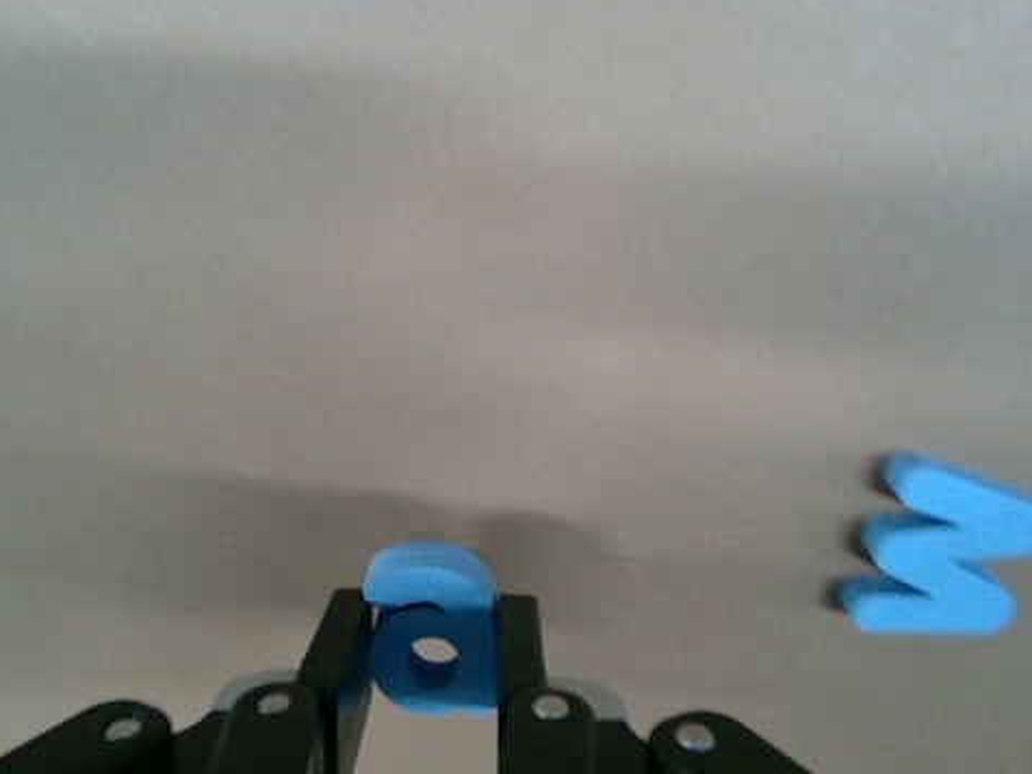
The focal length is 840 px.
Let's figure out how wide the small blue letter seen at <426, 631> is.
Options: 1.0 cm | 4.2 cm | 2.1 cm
2.1 cm
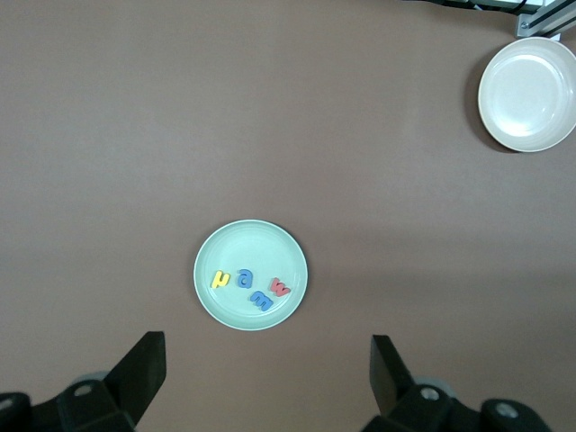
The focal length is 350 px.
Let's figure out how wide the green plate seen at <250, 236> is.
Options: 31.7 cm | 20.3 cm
20.3 cm
